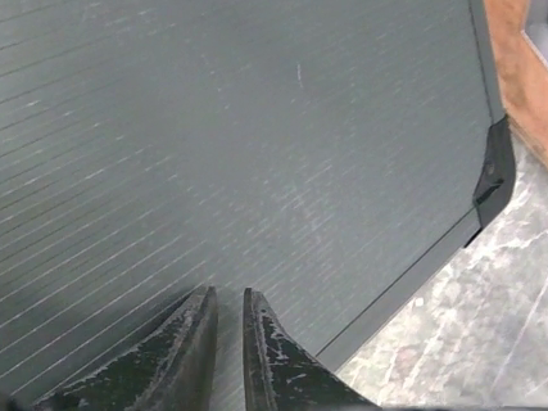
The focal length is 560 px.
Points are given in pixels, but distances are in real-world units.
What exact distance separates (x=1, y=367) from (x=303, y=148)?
111mm

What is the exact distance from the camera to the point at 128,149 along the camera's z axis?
0.141 metres

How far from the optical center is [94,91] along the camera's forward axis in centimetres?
13.5

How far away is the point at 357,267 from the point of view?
200 mm

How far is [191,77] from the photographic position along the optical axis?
0.509 ft

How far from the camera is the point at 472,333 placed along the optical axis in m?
0.445

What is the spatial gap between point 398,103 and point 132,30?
0.114 metres

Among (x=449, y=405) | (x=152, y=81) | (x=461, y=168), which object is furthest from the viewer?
(x=449, y=405)

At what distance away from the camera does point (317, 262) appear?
0.608 feet

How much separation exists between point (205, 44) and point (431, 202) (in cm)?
12.2

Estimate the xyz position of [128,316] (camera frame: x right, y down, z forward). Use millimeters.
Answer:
(-37, 28, 138)

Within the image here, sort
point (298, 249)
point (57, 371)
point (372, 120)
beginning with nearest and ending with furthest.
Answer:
point (57, 371)
point (298, 249)
point (372, 120)

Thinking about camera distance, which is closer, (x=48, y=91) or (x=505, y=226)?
(x=48, y=91)

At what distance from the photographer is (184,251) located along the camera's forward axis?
151mm

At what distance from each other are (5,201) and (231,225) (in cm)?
6.4

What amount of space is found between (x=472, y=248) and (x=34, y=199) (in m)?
0.379

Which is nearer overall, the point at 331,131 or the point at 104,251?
the point at 104,251

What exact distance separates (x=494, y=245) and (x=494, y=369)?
106 mm

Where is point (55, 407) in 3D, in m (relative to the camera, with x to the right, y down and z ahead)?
(-0.028, 0.026, 0.069)

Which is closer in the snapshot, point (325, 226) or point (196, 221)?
point (196, 221)

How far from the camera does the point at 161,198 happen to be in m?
0.147

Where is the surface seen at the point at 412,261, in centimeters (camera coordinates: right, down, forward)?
(5.5, 2.3, 22.3)

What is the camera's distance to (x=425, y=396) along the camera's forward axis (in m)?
0.403
